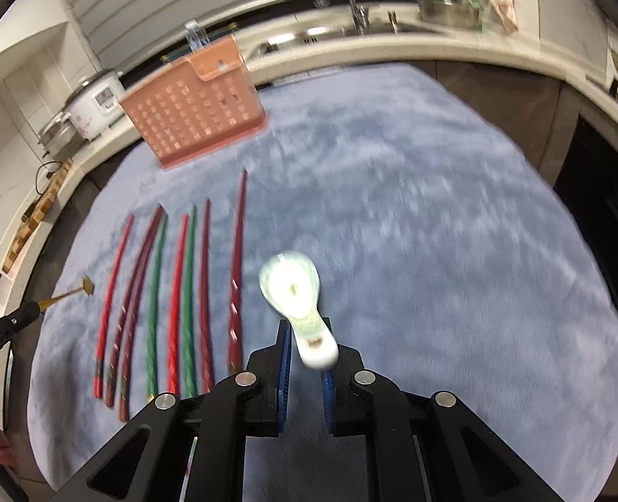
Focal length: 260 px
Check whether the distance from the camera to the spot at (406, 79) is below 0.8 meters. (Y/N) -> Y
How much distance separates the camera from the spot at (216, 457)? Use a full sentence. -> In this image, the depth of the spot at (216, 457) is roughly 0.042 meters.
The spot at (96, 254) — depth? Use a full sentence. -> The picture puts the spot at (96, 254) at a depth of 0.279 meters.
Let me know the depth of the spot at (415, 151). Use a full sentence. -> The camera depth at the spot at (415, 151) is 0.219 meters.
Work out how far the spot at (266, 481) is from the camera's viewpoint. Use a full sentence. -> The z-distance from the camera to the spot at (266, 481) is 0.104 meters.
